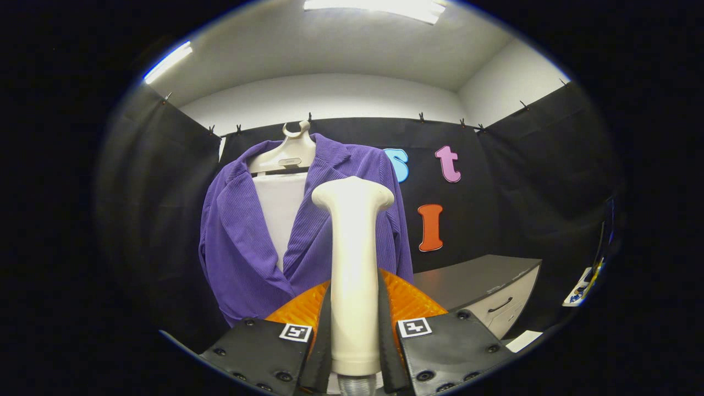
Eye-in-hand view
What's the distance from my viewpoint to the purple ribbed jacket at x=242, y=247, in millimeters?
252 mm
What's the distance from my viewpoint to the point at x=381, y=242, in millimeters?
299 mm
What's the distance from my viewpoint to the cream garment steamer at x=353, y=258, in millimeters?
118 mm
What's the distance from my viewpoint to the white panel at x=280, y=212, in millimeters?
305 mm
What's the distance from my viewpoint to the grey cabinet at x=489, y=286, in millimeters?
349 mm
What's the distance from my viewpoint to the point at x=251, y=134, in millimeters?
1029 mm
